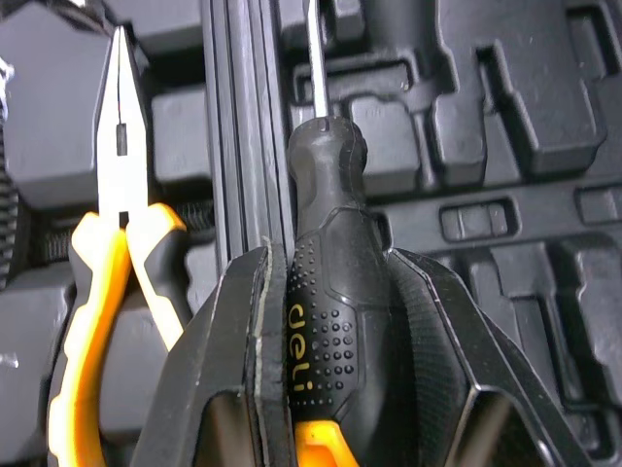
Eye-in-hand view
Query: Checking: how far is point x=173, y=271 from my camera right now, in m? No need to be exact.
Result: 0.11m
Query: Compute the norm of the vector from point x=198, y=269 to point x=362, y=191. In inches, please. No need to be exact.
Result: 2in
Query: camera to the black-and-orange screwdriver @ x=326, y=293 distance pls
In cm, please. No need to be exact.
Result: 8cm
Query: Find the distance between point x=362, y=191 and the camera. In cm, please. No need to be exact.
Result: 10cm
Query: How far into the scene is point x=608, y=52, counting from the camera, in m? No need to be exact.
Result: 0.12m
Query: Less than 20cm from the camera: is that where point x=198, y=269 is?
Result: yes
